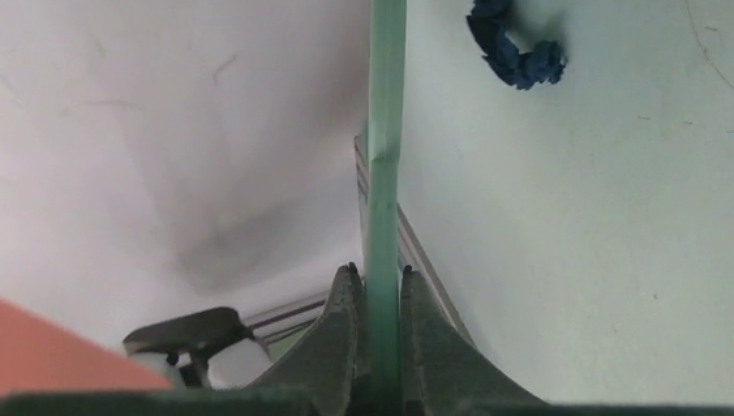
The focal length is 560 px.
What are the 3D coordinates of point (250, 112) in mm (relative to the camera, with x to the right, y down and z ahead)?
(-106, -87, 524)

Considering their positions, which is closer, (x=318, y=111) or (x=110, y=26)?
(x=110, y=26)

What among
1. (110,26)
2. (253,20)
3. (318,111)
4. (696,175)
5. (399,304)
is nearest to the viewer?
(399,304)

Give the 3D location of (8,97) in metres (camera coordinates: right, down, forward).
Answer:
(-0.265, -0.082, 0.427)

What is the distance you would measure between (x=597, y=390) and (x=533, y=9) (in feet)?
0.577

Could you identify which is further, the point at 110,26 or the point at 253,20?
the point at 253,20

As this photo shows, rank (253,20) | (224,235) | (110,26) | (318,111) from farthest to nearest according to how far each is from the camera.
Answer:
(224,235) → (318,111) → (253,20) → (110,26)

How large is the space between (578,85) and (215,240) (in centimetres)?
50.3

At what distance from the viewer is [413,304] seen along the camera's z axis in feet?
0.366

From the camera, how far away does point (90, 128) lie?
1.551 ft

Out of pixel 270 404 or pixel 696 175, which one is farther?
pixel 696 175

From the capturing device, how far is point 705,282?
17.2 cm

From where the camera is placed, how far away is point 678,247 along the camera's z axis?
7.05 inches

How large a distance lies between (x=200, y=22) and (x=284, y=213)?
259mm

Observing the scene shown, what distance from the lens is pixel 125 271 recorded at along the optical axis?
0.616m

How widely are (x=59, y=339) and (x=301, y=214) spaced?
1.335 ft

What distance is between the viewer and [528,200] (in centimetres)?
27.2

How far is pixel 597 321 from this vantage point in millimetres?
242

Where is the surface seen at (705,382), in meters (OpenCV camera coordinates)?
(0.116, 0.060, 0.185)

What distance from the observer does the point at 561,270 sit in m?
0.262

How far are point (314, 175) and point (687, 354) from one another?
47.0 cm

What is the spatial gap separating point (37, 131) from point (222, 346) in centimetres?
26.5

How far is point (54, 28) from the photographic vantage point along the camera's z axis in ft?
1.318
